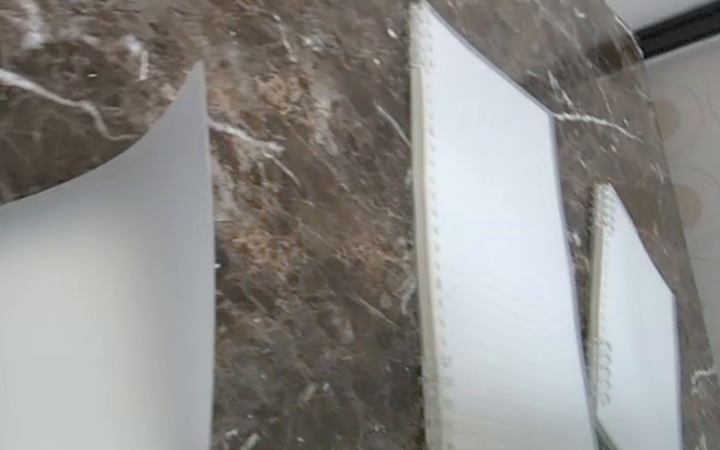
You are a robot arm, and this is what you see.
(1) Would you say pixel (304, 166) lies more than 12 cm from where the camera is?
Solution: yes
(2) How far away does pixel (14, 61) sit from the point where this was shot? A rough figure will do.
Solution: 18 cm
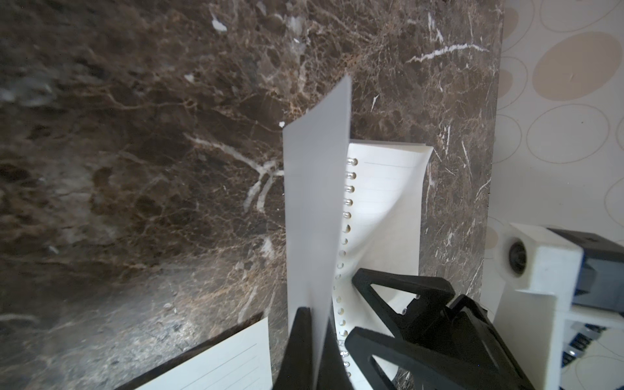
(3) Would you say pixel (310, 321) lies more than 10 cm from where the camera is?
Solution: no
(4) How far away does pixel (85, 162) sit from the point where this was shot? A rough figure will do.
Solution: 9 cm
